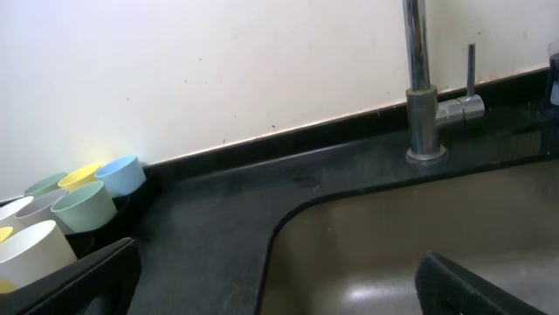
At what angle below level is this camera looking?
roughly 25 deg
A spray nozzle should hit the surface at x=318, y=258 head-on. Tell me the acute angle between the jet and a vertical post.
roughly 87 deg
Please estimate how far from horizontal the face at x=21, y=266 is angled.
roughly 88 deg
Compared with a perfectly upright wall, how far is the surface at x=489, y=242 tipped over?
roughly 2 deg
